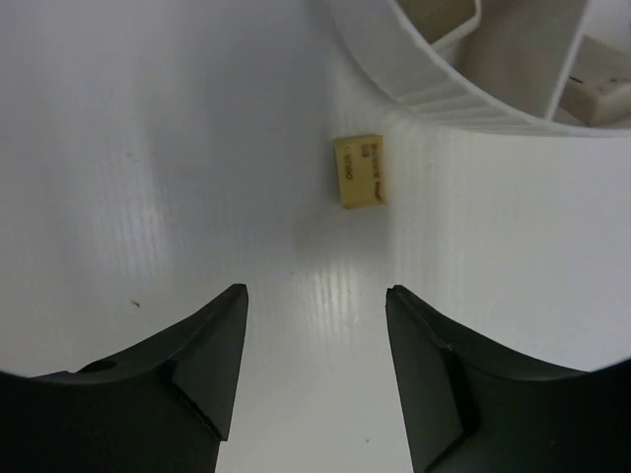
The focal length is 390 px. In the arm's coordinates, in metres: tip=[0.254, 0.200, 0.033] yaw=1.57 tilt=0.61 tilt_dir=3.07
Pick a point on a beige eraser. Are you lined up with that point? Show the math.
Beige eraser: at (358, 153)
Where the gripper would land if lowered vertically: (311, 257)
Gap right in the picture: about 0.021 m
Gap up in the picture: about 0.053 m
Picture right, in the arm's axes = (cos(yaw), sin(yaw)) = (cos(1.57), sin(1.57)) = (0.001, 1.000)
Picture up, in the arm's axes = (-sin(yaw), cos(yaw)) = (-1.000, 0.001)
Move = gap right * picture right + gap up * picture up = 0.021 * (0.001, 1.000) + 0.053 * (-1.000, 0.001) = (-0.053, 0.021) m
Target = tip + move = (0.254, 0.200) + (-0.053, 0.021) = (0.201, 0.221) m
Length of the move = sqrt((-0.053)^2 + 0.021^2) = 0.057 m
Lined up (within 0.02 m)? 0.057 >= 0.02, so no
